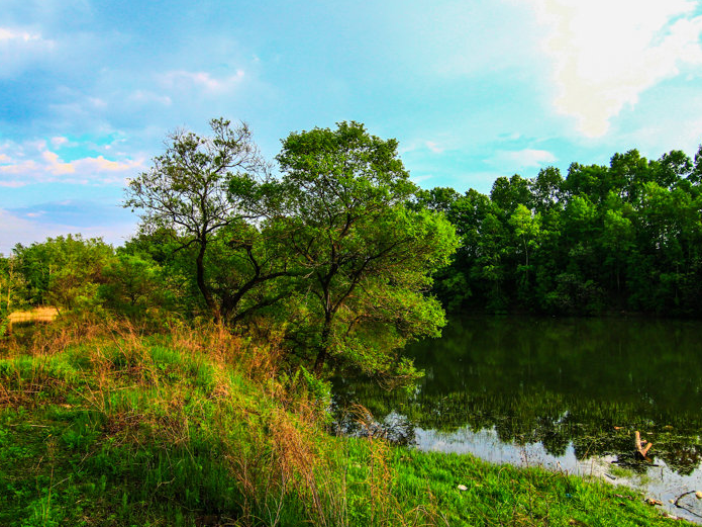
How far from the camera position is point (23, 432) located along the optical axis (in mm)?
4556

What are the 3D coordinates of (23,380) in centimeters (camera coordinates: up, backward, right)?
(-168, -597, -468)

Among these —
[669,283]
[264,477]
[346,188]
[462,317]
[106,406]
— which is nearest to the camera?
[264,477]

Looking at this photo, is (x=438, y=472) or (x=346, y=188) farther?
(x=346, y=188)

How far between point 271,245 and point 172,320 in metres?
4.06

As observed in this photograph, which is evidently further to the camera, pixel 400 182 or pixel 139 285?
pixel 139 285

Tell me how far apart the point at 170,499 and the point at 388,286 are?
11.7 metres

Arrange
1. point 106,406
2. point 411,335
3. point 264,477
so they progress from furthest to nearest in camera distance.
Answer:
point 411,335, point 106,406, point 264,477

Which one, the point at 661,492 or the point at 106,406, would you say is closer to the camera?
the point at 106,406

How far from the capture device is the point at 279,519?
343 centimetres

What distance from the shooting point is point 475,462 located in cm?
828

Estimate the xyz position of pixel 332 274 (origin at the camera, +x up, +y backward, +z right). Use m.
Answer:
(-0.39, -14.16, -0.62)

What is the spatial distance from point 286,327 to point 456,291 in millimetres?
46820

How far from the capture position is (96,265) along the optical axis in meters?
35.9

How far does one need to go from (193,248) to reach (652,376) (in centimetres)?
1899

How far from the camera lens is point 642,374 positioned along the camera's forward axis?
17391 mm

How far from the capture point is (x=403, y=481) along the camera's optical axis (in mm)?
6201

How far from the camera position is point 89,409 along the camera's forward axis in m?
5.15

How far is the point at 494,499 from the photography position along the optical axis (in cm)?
639

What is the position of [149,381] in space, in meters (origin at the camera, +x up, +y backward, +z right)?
(-1.86, -6.53, -3.15)

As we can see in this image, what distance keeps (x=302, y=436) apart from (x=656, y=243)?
177 ft

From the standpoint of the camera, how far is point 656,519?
20.5 ft

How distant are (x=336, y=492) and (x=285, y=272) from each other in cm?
1126
